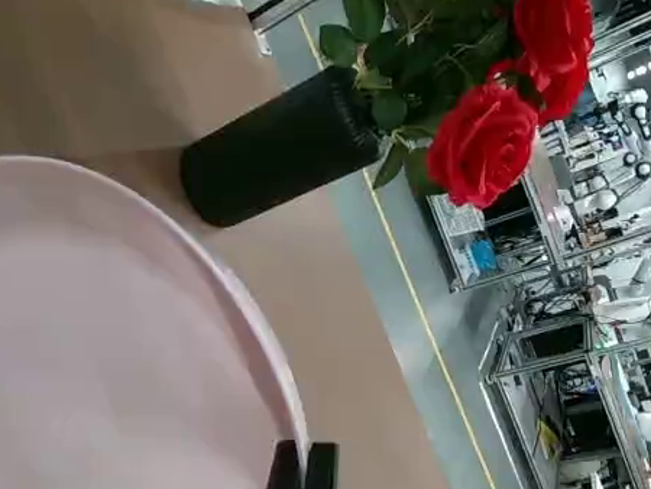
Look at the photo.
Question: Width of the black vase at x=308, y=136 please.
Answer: around 91 millimeters

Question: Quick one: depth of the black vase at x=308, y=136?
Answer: around 499 millimeters

